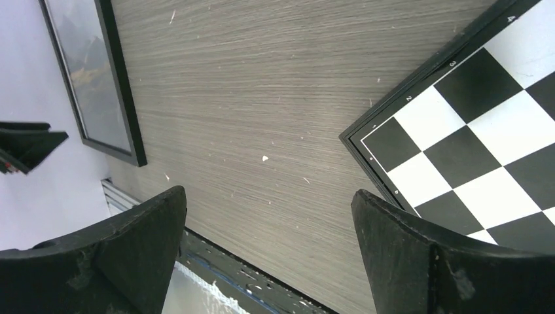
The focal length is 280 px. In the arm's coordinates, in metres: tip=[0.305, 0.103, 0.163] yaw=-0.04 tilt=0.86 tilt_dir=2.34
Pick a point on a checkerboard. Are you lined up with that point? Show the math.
Checkerboard: at (457, 146)
Going straight down, the gripper lands at: (367, 144)
Offset right in the picture ≈ 0.067 m
Offset up in the picture ≈ 0.010 m
Picture right, in the arm's axes = (cos(yaw), sin(yaw)) = (cos(-0.04), sin(-0.04)) = (0.999, -0.040)
Picture up, in the arm's axes = (-sin(yaw), cos(yaw)) = (0.040, 0.999)
Move = offset right × picture right + offset up × picture up = 0.067 × (0.999, -0.040) + 0.010 × (0.040, 0.999) = (0.067, 0.007) m
Target = tip + move = (0.305, 0.103) + (0.067, 0.007) = (0.372, 0.110) m
Length of the move = √(0.067² + 0.007²) = 0.067 m
Lined up (within 0.02 m)? 0.067 ≥ 0.02, so no
